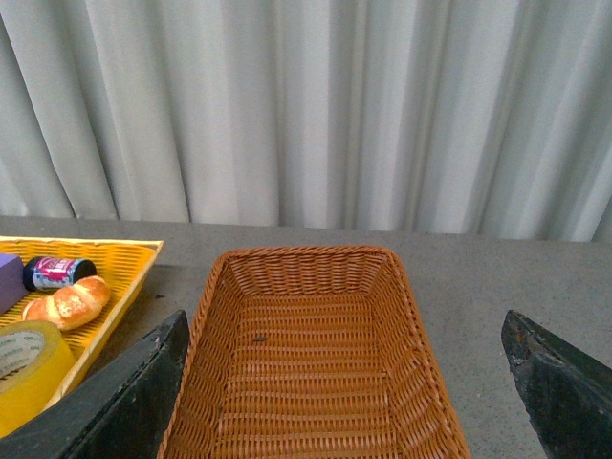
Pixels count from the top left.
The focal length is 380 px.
is the camera less than 20 cm away from the basket located at (306, 363)
(yes/no)
no
is the camera less than 110 cm away from the surface at (189, 279)
(yes/no)
yes
is the camera less than 30 cm away from the surface at (261, 232)
(yes/no)
no
is the camera less than 20 cm away from the surface at (281, 328)
(yes/no)
no
is the camera less than 120 cm away from the surface at (557, 250)
(yes/no)
yes
is the camera less than 50 cm away from the surface at (98, 85)
(yes/no)
no
From where the camera stands, is the surface at (120, 102) or the surface at (235, 238) closer?
the surface at (120, 102)
